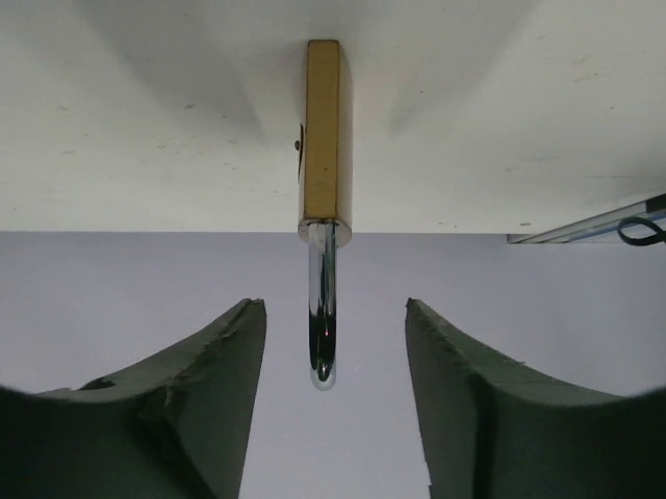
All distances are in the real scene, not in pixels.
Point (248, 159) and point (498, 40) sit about 13.6 cm from each other.
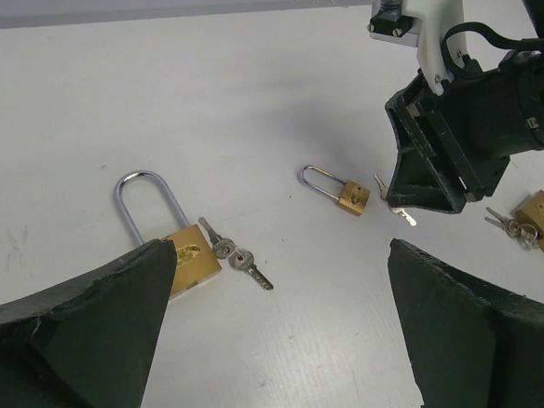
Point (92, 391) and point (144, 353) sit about 3.2 cm from each other.
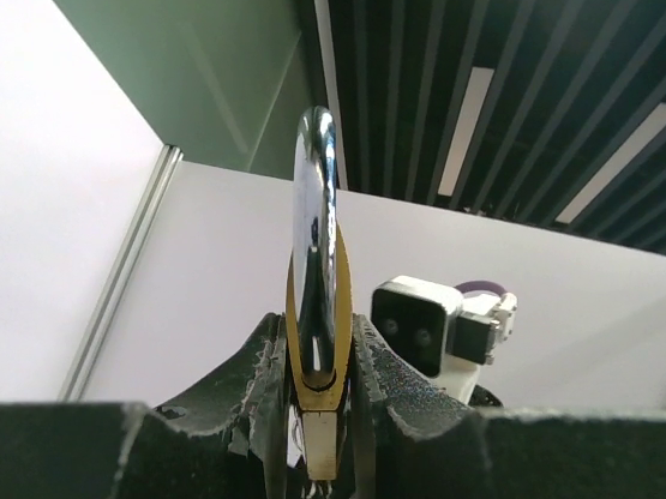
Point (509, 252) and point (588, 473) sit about 85.5 cm from each other.
